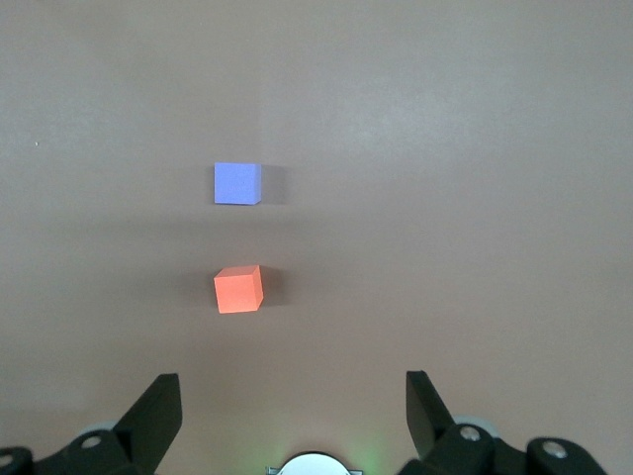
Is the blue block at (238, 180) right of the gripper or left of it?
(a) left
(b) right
a
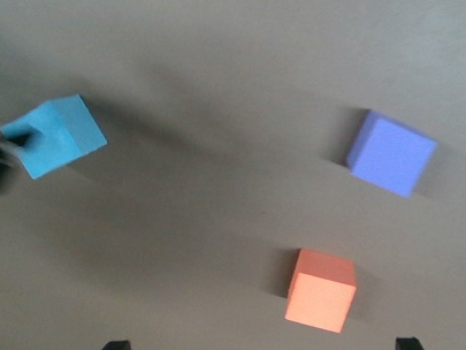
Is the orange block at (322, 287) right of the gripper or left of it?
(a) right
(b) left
a
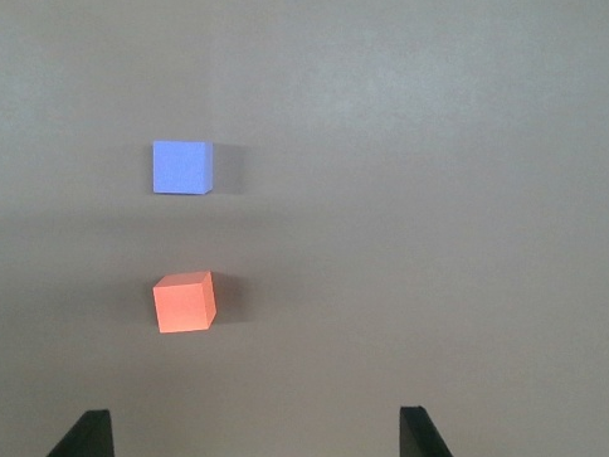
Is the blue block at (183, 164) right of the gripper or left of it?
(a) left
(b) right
a
